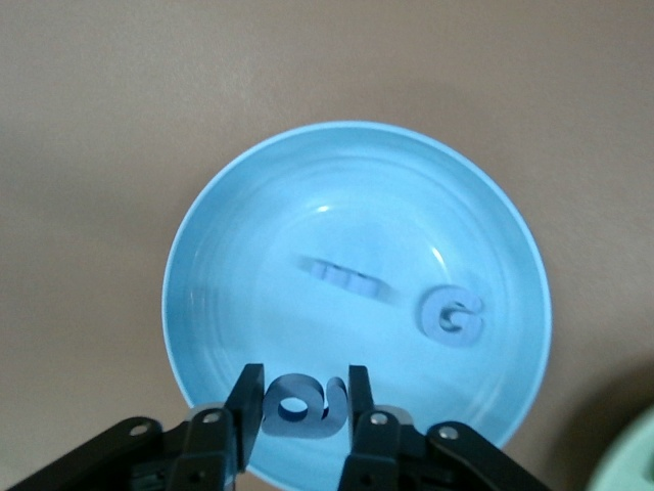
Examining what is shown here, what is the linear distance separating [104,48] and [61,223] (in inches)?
4.36

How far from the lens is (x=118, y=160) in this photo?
0.787ft

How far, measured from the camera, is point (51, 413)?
0.854 ft

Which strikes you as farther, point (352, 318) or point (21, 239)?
point (21, 239)

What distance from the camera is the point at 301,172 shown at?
0.700ft

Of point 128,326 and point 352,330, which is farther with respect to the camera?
point 128,326

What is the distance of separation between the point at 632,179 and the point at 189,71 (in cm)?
24.6

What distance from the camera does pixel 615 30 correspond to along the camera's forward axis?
19.4 cm

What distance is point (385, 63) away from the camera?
212 mm

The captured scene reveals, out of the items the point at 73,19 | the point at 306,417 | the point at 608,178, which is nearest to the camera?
the point at 306,417

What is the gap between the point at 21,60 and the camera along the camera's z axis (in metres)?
0.245

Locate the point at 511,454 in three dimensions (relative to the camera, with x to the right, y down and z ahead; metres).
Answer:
(0.100, 0.113, 0.216)

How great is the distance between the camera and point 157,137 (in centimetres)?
23.5

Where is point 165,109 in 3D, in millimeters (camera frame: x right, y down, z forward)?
(-98, -83, 233)

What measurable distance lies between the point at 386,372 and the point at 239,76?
18.7 centimetres

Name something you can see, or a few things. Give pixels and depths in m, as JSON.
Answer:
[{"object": "blue letter", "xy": [308, 410], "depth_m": 0.144}]

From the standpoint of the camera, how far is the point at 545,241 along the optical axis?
206 mm

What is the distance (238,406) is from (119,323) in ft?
0.524
